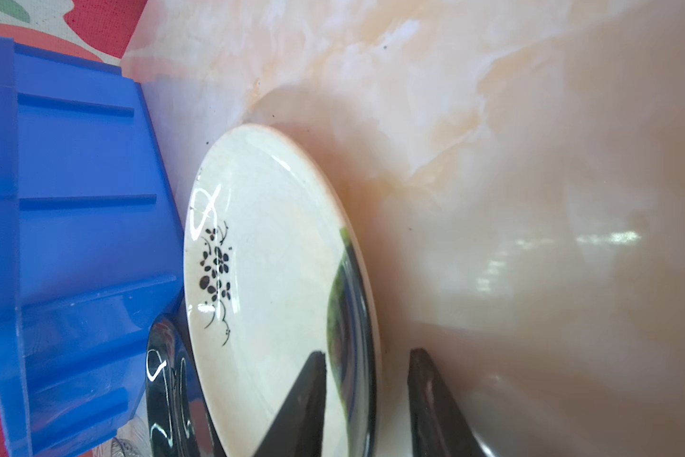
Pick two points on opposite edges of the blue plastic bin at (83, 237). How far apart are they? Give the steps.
Physical size ≈ 39.0 cm
Opposite edges: (77, 454), (89, 61)
Apparent size = √((89 − 77)² + (454 − 61)²) = 393 px
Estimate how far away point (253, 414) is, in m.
0.154
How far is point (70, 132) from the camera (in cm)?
23.4
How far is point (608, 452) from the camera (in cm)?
6.7
